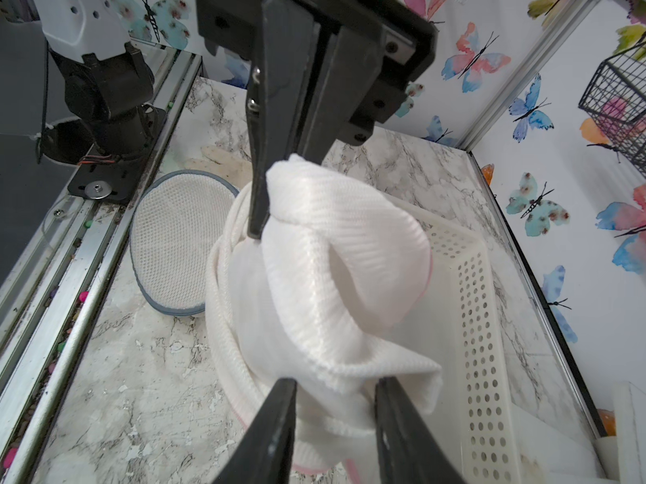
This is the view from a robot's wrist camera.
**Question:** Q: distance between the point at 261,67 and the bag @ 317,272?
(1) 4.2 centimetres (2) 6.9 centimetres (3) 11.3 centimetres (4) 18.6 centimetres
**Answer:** 2

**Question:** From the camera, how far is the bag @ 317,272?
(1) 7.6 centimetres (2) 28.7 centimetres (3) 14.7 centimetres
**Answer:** 1

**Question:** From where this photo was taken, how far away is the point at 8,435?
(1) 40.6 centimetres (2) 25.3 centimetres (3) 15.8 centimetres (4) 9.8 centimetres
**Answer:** 2

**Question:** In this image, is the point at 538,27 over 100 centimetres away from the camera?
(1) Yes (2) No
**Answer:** 2

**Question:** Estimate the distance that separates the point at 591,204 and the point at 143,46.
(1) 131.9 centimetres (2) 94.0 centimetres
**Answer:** 2

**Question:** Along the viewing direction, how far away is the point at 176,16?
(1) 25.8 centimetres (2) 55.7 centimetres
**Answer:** 2

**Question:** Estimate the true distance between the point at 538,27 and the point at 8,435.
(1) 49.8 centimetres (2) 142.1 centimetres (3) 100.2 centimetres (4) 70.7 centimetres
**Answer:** 3

